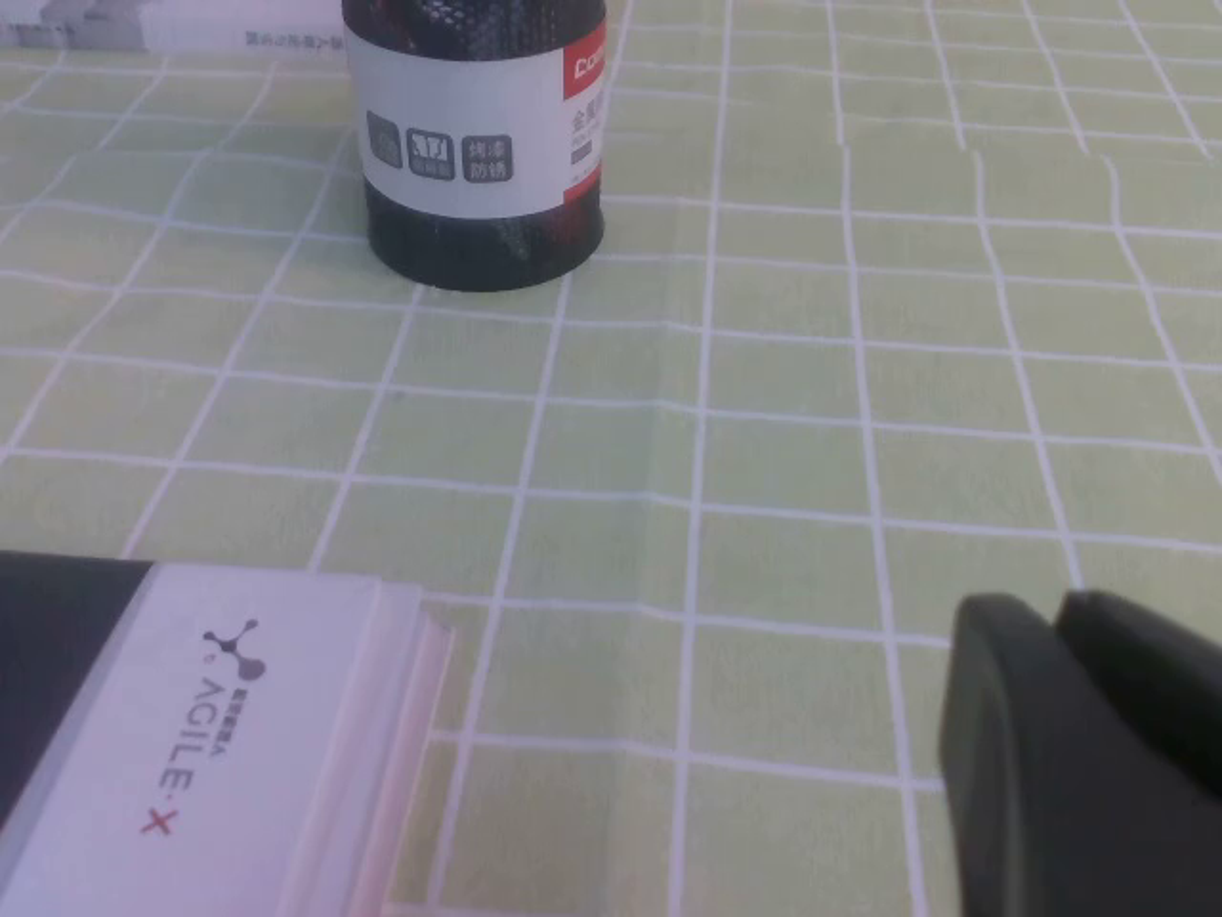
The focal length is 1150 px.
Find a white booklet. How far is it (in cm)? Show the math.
Position in the image: (212, 726)
Edges: (50, 741), (421, 741)
Size in the image = 421 - 50 = 371 px
True size ≈ 7.4 cm
Distance from the camera = focal length · true size / size in the image = 1150 · 7.4 / 371 = 22.9 cm
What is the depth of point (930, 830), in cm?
23.7
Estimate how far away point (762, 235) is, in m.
0.405
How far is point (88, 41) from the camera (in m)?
0.506
